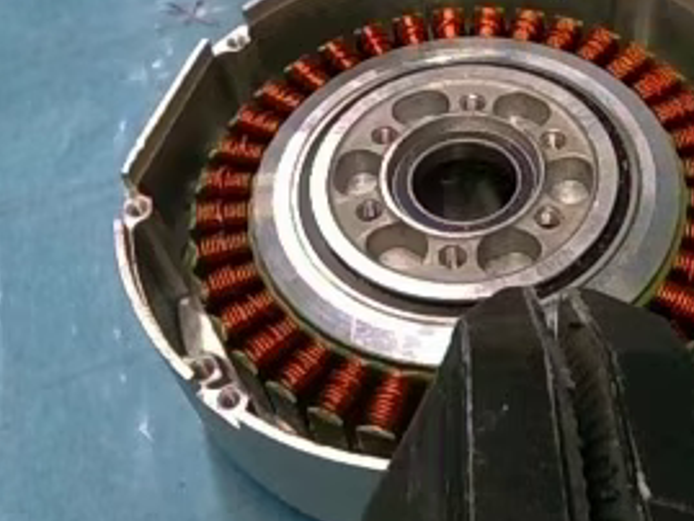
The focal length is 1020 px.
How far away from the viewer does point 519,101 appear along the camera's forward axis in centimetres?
15.4

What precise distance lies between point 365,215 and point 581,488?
0.270 ft

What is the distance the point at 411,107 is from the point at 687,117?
0.136 feet

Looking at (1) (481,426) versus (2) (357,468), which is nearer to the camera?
(1) (481,426)

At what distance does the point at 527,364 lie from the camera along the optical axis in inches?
3.11

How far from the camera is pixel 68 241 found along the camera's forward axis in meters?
0.191

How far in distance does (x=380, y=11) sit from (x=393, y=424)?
7.5cm

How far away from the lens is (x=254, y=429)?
0.121 meters

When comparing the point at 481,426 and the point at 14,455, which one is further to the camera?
the point at 14,455

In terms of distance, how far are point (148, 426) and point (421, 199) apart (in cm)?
5.7

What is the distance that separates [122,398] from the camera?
0.556 ft

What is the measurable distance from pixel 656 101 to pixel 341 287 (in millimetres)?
57

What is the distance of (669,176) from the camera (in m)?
0.141

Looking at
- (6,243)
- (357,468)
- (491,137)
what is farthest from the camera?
(6,243)

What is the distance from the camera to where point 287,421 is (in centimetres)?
14.1

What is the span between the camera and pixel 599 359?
0.078 m

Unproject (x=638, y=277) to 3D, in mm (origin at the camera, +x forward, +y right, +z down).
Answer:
(132, 38, 2)

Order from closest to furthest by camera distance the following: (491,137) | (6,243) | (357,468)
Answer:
(357,468)
(491,137)
(6,243)

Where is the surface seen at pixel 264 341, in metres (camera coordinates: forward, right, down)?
(0.138, -0.010, 0.011)

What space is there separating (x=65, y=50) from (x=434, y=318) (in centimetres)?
12.6

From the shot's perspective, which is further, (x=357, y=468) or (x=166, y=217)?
(x=166, y=217)

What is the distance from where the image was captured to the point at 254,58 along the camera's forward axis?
16.6 cm

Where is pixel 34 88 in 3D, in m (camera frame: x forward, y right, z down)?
(0.218, -0.064, -0.035)
